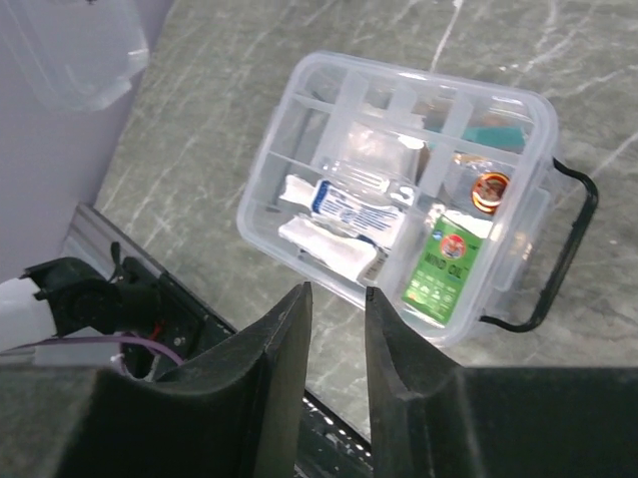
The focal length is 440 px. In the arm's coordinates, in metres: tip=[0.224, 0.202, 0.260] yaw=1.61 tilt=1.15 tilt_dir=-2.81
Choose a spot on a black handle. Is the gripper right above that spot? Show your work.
Black handle: at (591, 200)
Going straight down, the gripper lands at: (461, 305)
Gap right in the image: about 0.070 m
Gap up in the image: about 0.064 m
Image right, in the arm's axes = (cos(yaw), sin(yaw)) = (cos(1.61), sin(1.61)) = (-0.039, 0.999)
Image up, in the arm's axes = (-sin(yaw), cos(yaw)) = (-0.999, -0.039)
Move = gap right * image right + gap up * image up = 0.070 * (-0.039, 0.999) + 0.064 * (-0.999, -0.039) = (-0.067, 0.067) m
Target = tip + move = (0.224, 0.202) + (-0.067, 0.067) = (0.157, 0.269) m
Distance to move = sqrt((-0.067)^2 + 0.067^2) = 0.095 m
Lined up (within 0.02 m)? 0.095 >= 0.02, so no
